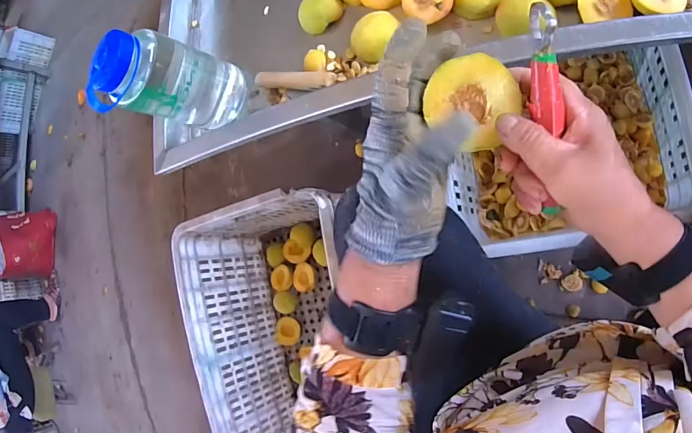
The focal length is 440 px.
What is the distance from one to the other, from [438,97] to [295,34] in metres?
0.32

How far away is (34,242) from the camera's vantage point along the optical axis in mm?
1515

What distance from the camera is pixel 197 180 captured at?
114.4 cm

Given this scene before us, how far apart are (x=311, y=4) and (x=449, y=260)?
0.34 metres

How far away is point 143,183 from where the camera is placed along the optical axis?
1.25 meters

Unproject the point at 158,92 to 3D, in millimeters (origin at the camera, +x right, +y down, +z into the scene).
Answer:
(-270, -172, 557)

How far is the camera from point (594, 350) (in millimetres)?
306

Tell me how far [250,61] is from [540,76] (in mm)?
424

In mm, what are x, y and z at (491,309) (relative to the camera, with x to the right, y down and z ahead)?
(168, 109, 480)

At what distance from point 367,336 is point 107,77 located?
361 millimetres

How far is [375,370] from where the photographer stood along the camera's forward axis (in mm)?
303

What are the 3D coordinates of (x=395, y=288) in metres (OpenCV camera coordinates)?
(0.034, 0.050, 0.296)

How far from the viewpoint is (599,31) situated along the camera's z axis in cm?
31.4

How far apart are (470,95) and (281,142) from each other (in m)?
0.83

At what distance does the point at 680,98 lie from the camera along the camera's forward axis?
0.41m

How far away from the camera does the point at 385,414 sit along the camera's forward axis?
0.31 m

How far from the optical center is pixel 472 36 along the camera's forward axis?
426mm

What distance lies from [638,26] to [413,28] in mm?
218
